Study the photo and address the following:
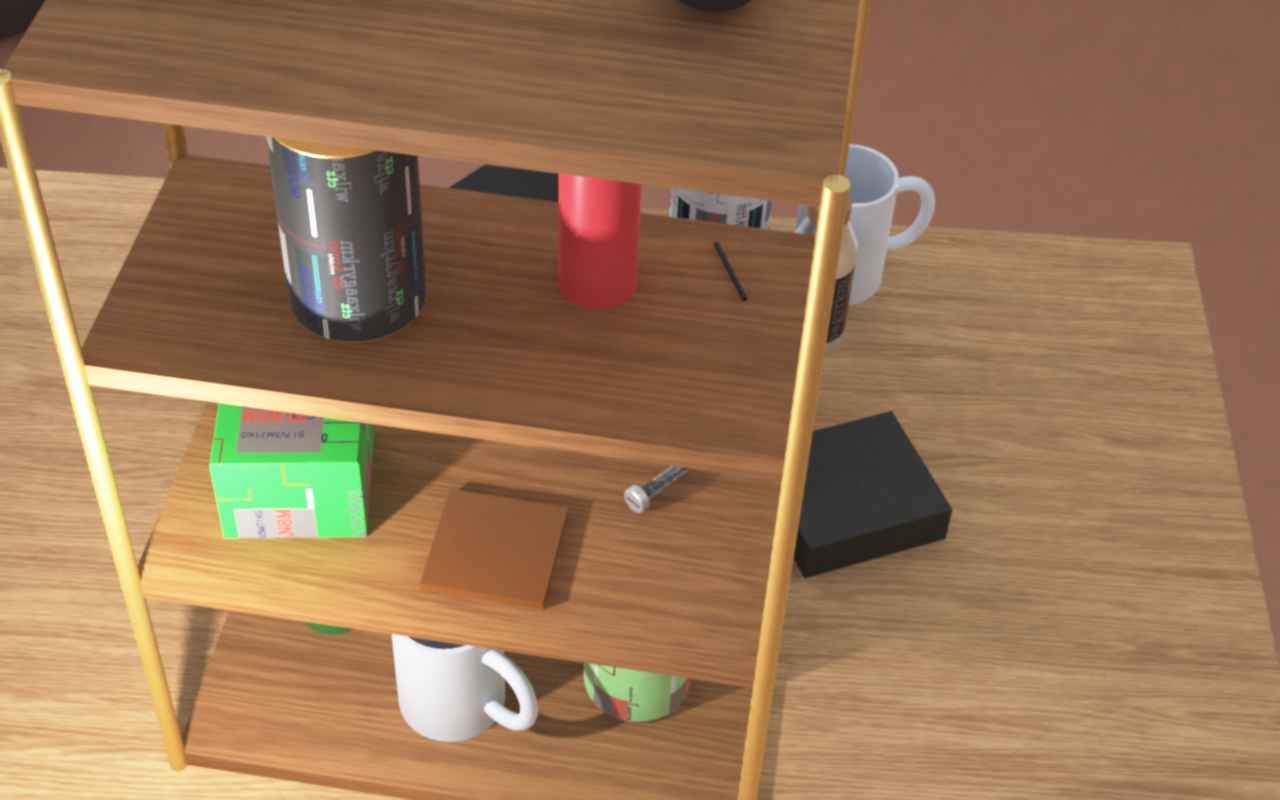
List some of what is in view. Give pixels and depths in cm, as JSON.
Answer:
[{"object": "bolt", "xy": [643, 494], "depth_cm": 104.7}, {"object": "can", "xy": [349, 238], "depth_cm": 85.2}]

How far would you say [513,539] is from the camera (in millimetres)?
1033

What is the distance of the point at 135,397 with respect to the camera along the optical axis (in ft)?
4.412

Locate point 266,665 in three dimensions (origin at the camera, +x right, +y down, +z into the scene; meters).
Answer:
(-0.231, 0.164, 1.179)

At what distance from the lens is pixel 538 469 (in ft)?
3.529

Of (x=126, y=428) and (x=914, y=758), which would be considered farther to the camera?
(x=126, y=428)

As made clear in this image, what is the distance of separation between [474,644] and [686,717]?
8.12 inches

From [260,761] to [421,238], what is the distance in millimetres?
397

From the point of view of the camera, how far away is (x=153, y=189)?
1495 mm

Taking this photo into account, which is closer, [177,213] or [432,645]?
[177,213]

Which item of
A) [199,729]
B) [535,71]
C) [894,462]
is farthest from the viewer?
[894,462]

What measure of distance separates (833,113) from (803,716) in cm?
51.8

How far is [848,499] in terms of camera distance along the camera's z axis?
126.1 centimetres

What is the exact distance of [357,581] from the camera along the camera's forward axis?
3.339 feet

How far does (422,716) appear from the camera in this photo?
1133 mm

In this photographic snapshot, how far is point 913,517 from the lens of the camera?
125.2 centimetres

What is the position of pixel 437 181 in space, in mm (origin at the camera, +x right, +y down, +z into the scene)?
(-265, -286, 2496)

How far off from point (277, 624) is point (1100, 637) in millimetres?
527
